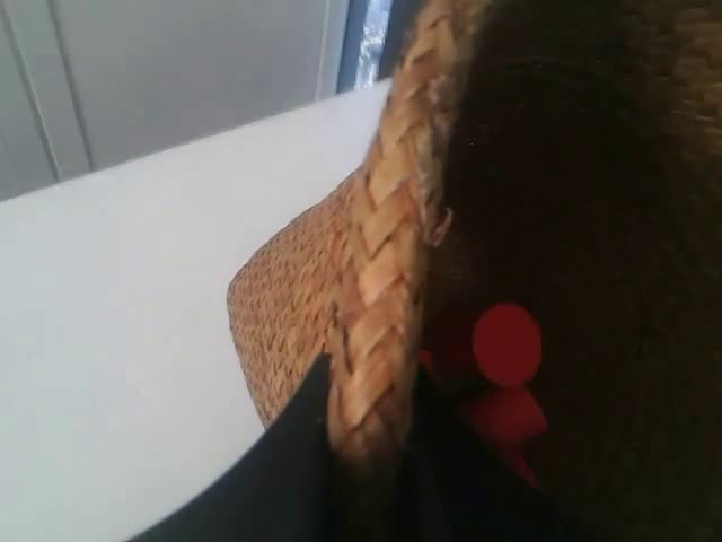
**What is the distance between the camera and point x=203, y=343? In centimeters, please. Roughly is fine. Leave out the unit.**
47

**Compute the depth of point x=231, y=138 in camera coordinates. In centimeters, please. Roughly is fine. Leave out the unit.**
66

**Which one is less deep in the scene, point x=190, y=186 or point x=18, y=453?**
point x=18, y=453

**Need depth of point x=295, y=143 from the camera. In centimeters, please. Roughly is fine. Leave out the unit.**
67

